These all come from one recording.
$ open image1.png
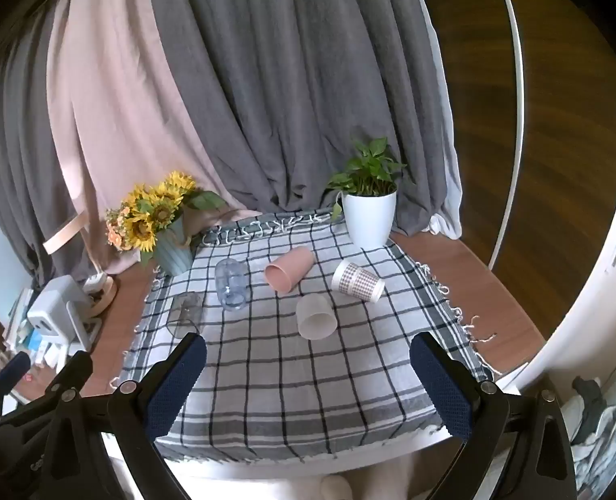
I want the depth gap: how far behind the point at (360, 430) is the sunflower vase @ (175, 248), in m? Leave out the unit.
0.327
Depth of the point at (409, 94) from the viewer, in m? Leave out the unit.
0.458
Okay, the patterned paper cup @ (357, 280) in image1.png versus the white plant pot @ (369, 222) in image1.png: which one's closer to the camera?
patterned paper cup
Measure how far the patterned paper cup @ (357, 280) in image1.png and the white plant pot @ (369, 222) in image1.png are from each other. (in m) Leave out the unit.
0.178
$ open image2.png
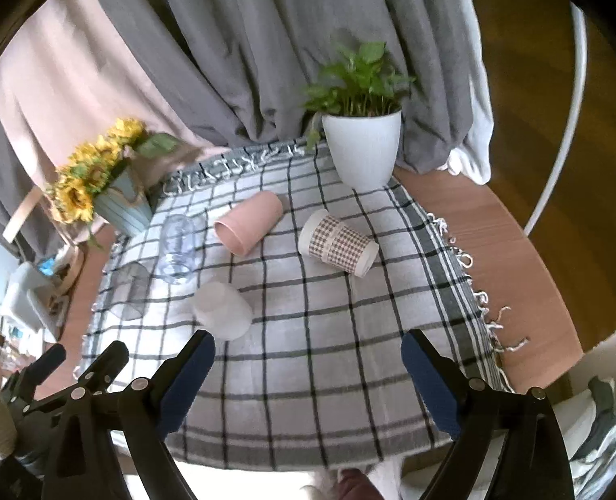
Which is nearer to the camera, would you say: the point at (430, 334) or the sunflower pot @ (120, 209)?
point at (430, 334)
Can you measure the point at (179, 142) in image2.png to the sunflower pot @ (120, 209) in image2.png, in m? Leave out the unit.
0.206
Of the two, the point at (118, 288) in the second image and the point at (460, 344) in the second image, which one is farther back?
point at (118, 288) in the second image
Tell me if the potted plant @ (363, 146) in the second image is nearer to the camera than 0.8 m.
yes
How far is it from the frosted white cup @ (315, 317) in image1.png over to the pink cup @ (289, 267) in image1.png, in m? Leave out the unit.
0.143
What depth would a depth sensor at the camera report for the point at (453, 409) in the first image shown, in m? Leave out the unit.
0.063
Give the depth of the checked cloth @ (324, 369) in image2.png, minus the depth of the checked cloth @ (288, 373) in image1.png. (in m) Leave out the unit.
-0.113
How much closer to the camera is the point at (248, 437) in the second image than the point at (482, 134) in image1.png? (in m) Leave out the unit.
0.209
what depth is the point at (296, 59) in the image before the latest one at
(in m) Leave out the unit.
0.465
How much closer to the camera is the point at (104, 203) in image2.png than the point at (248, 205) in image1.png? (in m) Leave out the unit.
0.395
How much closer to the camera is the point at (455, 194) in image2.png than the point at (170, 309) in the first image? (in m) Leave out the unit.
0.115
